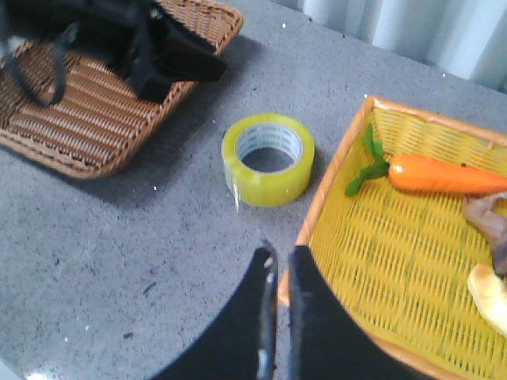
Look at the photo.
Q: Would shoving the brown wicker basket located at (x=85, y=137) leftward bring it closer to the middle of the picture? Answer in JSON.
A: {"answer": "no"}
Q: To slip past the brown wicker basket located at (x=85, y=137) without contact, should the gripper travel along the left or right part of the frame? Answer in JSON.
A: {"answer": "right"}
